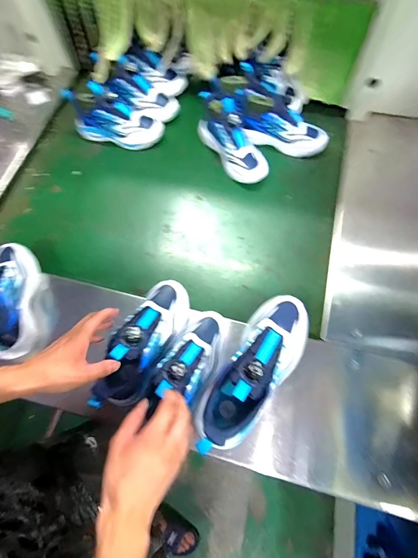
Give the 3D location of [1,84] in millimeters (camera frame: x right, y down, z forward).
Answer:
(-575, -538, 836)

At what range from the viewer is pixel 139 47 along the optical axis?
2.482 feet

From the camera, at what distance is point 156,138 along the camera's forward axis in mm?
799

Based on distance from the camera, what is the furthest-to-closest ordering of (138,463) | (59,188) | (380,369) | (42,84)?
(42,84), (59,188), (380,369), (138,463)

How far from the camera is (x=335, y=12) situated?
625mm

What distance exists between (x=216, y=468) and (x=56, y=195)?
40.81 inches

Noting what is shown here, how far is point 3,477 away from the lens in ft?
1.268

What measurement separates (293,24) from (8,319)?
0.835 metres

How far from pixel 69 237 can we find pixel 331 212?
2.016 ft

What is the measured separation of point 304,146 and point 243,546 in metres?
1.273

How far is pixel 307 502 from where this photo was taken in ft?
3.362

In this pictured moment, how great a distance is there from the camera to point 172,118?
32.22 inches

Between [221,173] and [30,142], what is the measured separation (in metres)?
0.511

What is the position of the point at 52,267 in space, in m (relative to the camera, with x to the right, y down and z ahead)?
(-0.343, -0.025, 0.661)

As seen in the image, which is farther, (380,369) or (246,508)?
(246,508)

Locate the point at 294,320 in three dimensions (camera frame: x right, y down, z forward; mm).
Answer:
(150, 74, 529)

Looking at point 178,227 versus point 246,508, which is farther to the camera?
point 246,508

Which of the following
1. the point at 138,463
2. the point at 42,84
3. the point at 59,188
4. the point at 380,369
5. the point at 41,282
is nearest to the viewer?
the point at 138,463

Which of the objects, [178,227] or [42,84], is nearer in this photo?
[178,227]

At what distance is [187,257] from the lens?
0.678 meters

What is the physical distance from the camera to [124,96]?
0.794 meters

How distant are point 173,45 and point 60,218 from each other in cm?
51.3

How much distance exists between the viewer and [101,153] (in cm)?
80.9
